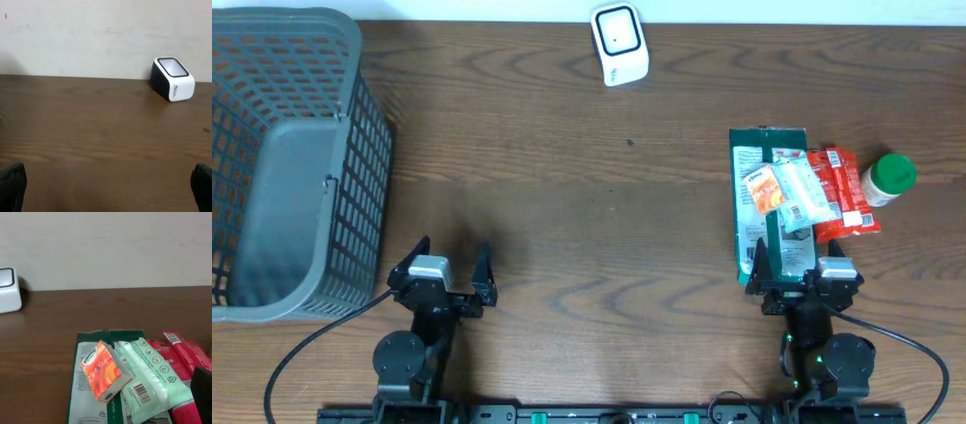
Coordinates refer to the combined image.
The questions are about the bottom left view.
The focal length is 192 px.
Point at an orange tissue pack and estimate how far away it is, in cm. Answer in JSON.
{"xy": [105, 370], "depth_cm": 25.3}
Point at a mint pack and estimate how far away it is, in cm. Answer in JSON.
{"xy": [149, 374], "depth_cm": 26.0}
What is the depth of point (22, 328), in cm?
43.2
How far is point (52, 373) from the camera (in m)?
0.32
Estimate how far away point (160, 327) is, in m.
0.42
